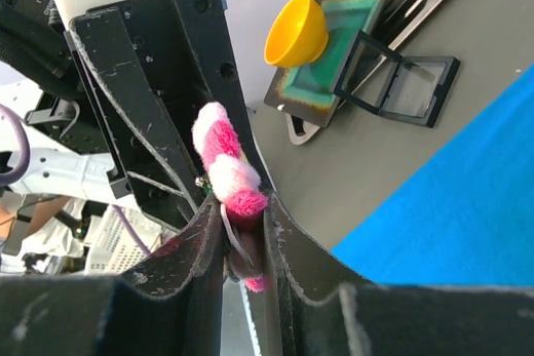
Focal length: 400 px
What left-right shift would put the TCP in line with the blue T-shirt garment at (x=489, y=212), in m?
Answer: Right 0.179 m
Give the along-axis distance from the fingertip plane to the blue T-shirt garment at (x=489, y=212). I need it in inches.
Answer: 2.8 in
